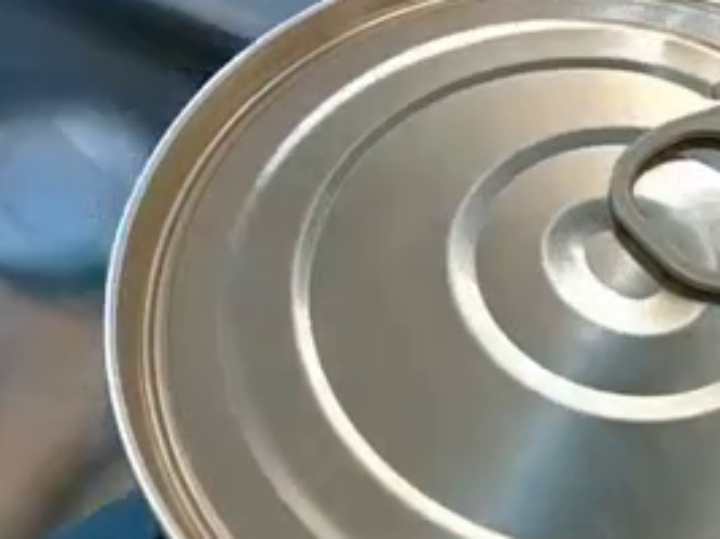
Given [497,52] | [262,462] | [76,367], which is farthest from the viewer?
[76,367]

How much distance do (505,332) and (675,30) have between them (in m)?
0.045

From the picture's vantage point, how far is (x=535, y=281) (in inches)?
3.19

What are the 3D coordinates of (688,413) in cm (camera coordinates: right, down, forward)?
(2.9, 1.3, 7.3)

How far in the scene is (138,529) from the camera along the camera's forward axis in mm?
81

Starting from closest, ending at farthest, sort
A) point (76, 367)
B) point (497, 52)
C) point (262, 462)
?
point (262, 462), point (497, 52), point (76, 367)

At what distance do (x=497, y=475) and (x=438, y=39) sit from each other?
0.052 meters

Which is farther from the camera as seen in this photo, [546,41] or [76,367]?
[76,367]

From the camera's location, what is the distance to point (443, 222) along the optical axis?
87 mm

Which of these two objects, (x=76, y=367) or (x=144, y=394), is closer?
(x=144, y=394)

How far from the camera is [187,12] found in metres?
0.571

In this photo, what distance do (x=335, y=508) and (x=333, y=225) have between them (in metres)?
0.028

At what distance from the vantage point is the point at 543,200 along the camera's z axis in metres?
0.086

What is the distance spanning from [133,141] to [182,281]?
13.84 inches

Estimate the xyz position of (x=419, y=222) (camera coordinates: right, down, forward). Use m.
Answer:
(0.006, -0.005, 0.087)

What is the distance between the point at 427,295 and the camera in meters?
0.083

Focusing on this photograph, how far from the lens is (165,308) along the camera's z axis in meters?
0.085

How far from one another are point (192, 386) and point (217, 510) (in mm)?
12

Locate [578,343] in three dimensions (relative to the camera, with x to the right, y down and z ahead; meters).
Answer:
(0.020, 0.007, 0.077)

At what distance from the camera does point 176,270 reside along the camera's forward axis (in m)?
0.087

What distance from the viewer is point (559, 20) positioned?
10.1 centimetres

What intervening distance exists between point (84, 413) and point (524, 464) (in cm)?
32.7

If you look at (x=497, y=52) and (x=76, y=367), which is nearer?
(x=497, y=52)
